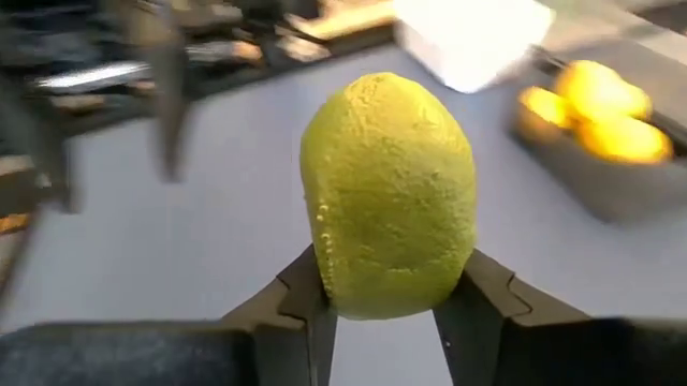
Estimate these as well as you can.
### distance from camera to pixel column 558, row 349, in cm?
4.8cm or so.

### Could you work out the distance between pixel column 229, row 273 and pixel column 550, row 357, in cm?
Just about 34.0cm.

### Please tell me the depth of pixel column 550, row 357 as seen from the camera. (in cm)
The depth is 5.0cm.

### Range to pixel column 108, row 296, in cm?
Roughly 35.5cm.

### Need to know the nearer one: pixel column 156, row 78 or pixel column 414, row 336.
The closer one is pixel column 156, row 78.

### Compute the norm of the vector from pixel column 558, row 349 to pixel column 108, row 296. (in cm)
Close to 41.8cm.

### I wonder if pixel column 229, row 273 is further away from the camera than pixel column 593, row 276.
yep

